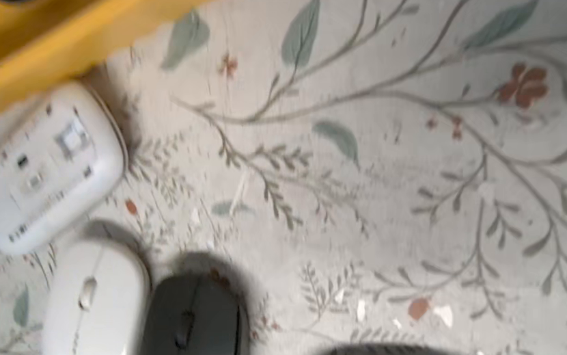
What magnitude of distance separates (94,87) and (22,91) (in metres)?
0.04

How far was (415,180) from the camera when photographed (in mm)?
195

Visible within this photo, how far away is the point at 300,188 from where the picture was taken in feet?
0.71

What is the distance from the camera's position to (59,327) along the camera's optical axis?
0.822ft

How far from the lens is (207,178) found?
0.772 feet

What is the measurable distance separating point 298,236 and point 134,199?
0.10 metres

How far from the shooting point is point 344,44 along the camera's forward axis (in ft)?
0.65

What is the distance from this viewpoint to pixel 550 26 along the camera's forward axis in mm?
169

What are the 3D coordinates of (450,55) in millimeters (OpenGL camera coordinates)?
(66, 44, -183)

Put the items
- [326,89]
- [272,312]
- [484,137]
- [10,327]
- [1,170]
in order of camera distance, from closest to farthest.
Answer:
[484,137]
[326,89]
[272,312]
[1,170]
[10,327]

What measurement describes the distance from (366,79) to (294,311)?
109 millimetres

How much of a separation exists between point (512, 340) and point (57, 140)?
23.2cm

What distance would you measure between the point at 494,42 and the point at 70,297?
0.776 ft

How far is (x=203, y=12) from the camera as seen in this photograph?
0.22 m

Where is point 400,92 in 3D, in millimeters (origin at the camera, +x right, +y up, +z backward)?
(49, 32, -193)

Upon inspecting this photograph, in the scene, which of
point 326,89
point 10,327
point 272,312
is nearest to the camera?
point 326,89

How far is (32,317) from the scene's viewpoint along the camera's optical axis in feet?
1.00

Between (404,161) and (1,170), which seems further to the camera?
(1,170)

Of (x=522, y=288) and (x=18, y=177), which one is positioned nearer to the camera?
(x=522, y=288)

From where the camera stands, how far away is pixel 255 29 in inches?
8.43

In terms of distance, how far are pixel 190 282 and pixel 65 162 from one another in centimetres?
8.6

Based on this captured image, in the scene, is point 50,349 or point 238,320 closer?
point 238,320

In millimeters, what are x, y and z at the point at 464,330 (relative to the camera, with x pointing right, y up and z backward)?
(78, -62, -195)
